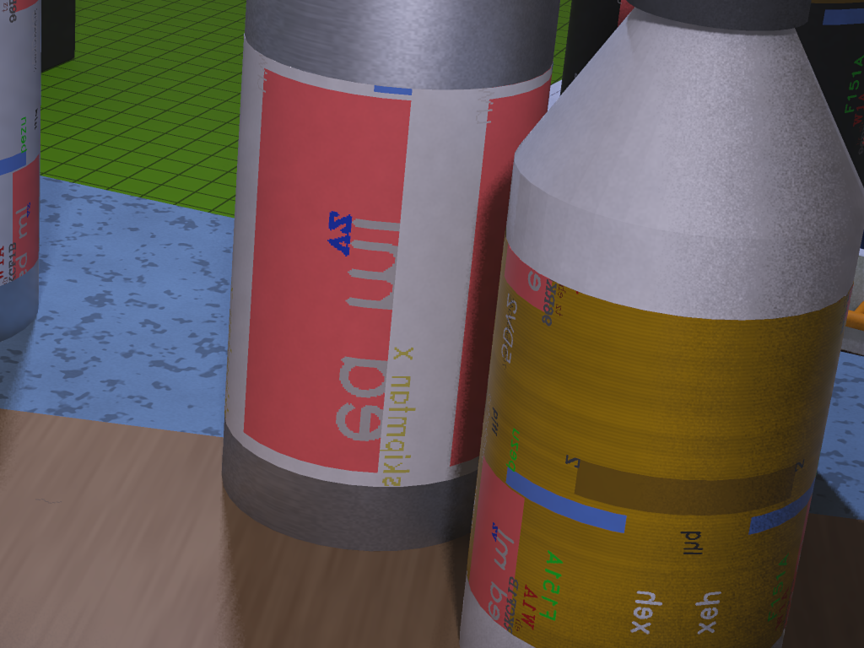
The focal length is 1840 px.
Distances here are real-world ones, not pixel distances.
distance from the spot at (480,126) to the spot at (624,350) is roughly 6.9 centimetres
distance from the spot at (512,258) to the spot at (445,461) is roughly 7.5 centimetres
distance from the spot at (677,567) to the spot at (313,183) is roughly 10.1 centimetres
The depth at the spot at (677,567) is 30.8 centimetres.
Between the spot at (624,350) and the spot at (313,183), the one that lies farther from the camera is the spot at (313,183).
